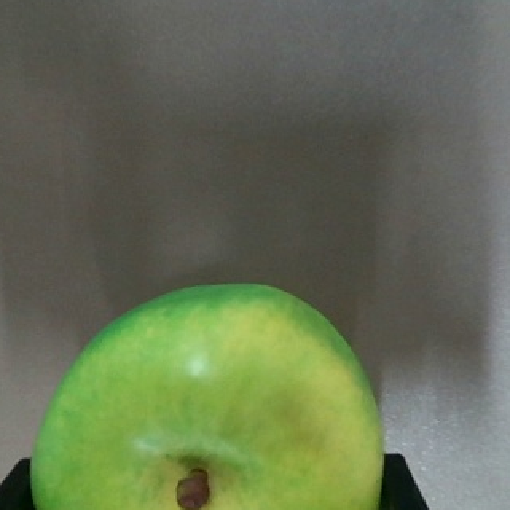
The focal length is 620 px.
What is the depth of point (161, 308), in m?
0.132
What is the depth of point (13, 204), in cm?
18.9
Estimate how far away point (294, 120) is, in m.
0.173
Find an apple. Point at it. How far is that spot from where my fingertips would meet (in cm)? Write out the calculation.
Where the fingertips would meet: at (211, 474), depth ≈ 16.4 cm
Apple: at (207, 453), depth ≈ 12.0 cm
Forward = object depth - fingertip depth = 12.0 - 16.4 = -4.4 cm
Right of the fingertips ≈ 0.2 cm
Down from the fingertips ≈ -2.0 cm
Distance = sqrt(forward^2 + right^2 + down^2) = sqrt((-4.4)^2 + 0.2^2 + (-2.0)^2) = 4.8 cm
